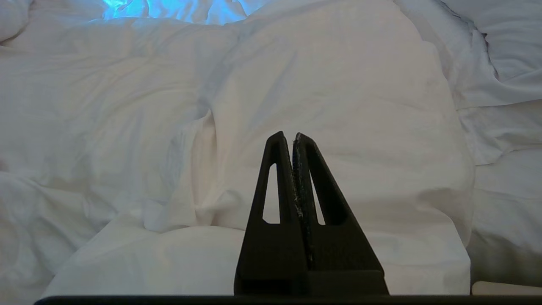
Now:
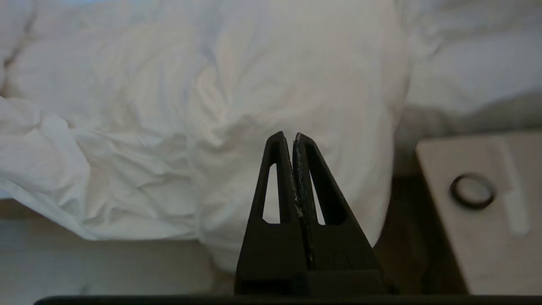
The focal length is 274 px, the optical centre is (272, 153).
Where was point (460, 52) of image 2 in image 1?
[529, 164]
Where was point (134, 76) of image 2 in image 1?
[103, 120]
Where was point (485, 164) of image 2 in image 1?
out of view
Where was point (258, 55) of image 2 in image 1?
[268, 126]
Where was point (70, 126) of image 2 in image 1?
[2, 169]
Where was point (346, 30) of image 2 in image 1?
[393, 115]
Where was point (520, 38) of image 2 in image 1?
out of view
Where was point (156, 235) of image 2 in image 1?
out of view
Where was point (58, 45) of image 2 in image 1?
[29, 65]
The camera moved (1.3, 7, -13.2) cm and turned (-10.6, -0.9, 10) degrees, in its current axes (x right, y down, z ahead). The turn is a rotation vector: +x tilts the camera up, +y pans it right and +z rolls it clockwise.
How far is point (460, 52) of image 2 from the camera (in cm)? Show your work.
In image 1: (529, 164)
Lens distortion: small
Without the rotation = (529, 164) rotated by (10.6, 0.9, -10) degrees = (537, 66)
Shift in x = 537 - 460 = 77 px
Pixels from centre = 537 - 272 = 265 px
Depth = (focal length × move right - pixels from centre × move ahead) / shift = (274 × 1.3 - 265 × (-13.2)) / 77 = (356.2 - (-3498)) / 77 = 3854.2 / 77 = 50.1 cm
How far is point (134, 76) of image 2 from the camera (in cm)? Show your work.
In image 1: (103, 120)
Lens distortion: small
Without the rotation = (103, 120) rotated by (10.6, 0.9, -10) degrees = (96, 98)
Shift in x = 96 - 134 = -38 px
Pixels from centre = 96 - 272 = -176 px
Depth = (focal length × move right - pixels from centre × move ahead) / shift = (274 × 1.3 - (-176) × (-13.2)) / (-38) = (356.2 - 2323.2) / (-38) = -1967 / (-38) = 51.8 cm
